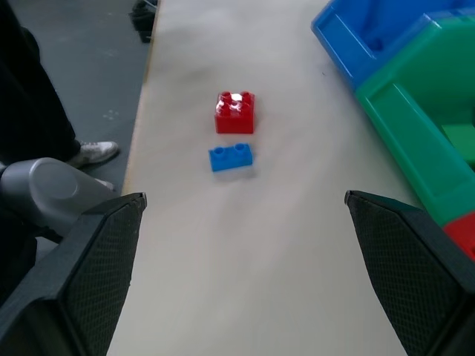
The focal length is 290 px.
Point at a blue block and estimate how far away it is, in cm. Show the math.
Position in the image: (231, 156)
Edge pixels: (210, 161), (251, 153)
Size in pixels = √((251 − 210)² + (161 − 153)²) = 42 px
Physical size ≈ 3.2 cm
Distance from the camera = focal length × physical size ÷ size in pixels = 290 × 3.2 ÷ 42 = 22.1 cm
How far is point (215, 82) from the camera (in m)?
0.301
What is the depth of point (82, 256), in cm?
6.1
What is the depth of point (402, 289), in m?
0.070
